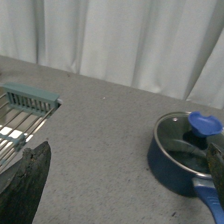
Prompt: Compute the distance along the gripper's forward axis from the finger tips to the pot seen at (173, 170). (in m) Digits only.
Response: 0.158

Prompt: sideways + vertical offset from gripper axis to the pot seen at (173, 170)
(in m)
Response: right 0.104, down 0.184

